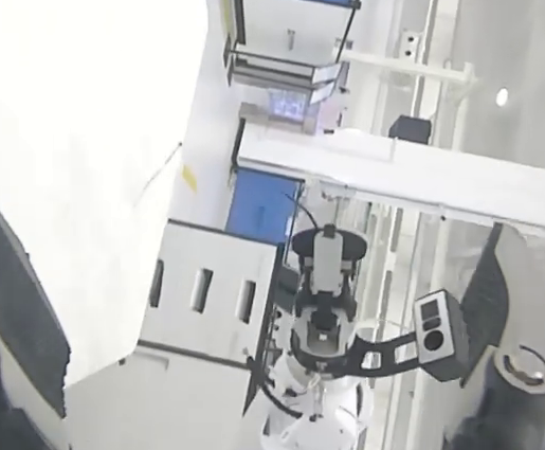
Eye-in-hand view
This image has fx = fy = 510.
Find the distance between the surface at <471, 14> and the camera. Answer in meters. approximately 5.62m
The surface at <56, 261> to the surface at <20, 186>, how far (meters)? approximately 0.11m
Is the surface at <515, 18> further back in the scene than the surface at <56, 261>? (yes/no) yes
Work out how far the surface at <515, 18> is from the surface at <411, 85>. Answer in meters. approximately 1.26m
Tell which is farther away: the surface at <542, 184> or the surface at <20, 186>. the surface at <542, 184>
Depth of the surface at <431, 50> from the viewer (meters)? approximately 5.68m
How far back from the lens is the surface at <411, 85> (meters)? approximately 5.76m
